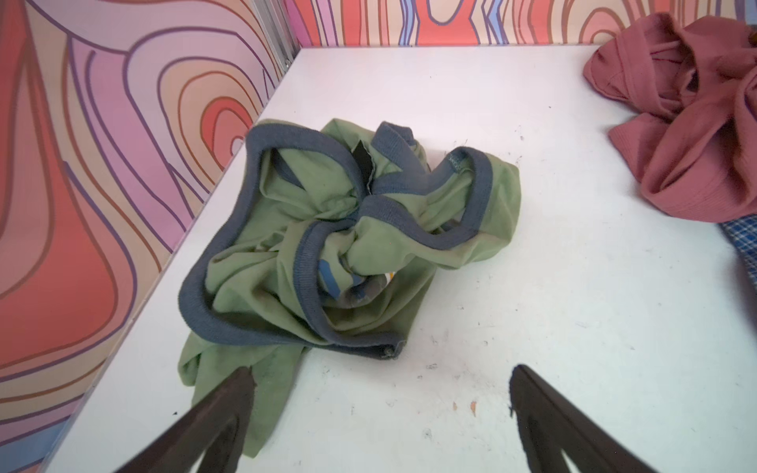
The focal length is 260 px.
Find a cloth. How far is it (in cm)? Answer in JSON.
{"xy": [314, 270], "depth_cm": 16.4}
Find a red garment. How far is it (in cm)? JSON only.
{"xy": [679, 73], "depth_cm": 27.1}
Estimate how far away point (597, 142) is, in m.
0.267
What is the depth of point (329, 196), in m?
0.205
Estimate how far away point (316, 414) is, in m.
0.193
